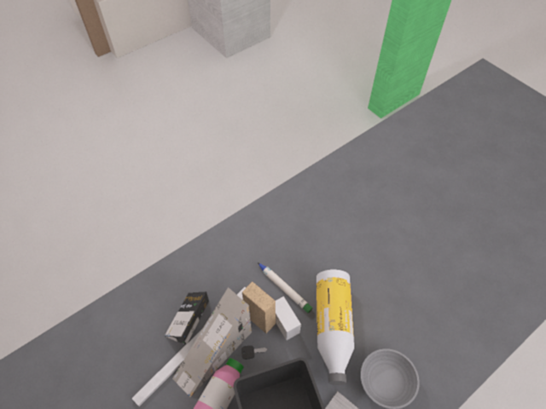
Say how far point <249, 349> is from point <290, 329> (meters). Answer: 0.09
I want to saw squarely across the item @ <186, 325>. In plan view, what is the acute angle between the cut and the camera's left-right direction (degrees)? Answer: 22
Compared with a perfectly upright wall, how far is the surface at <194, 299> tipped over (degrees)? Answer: 46
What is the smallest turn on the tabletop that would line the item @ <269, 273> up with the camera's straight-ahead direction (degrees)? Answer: 45
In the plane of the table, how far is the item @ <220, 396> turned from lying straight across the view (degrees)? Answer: 62
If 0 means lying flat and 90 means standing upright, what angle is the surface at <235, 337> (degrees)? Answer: 90
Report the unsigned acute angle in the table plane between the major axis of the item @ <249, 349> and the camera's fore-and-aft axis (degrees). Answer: 82
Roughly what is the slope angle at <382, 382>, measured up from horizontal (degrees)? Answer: 0
